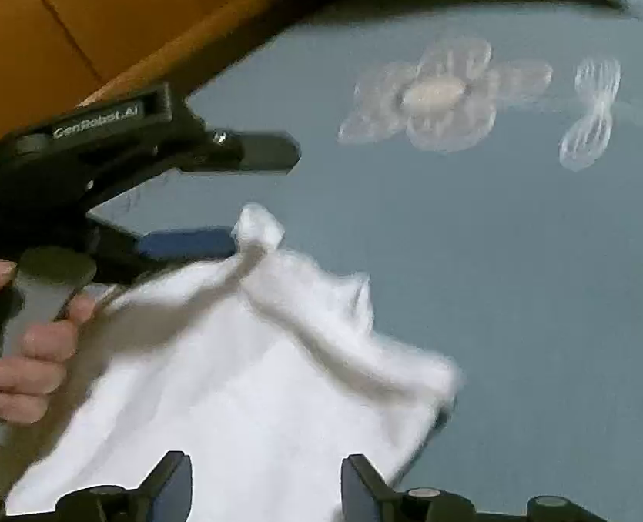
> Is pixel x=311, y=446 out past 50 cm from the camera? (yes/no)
no
